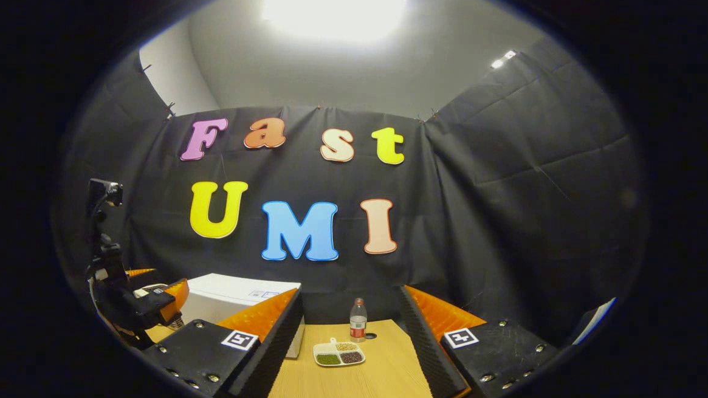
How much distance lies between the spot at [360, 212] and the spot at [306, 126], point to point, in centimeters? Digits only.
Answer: 64.2
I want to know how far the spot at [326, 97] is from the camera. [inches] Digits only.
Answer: 88.6
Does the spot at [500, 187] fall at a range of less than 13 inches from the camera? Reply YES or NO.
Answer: NO
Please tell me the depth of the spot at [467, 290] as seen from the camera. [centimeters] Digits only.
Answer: 67.6
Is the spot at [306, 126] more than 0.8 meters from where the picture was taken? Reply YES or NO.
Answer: YES
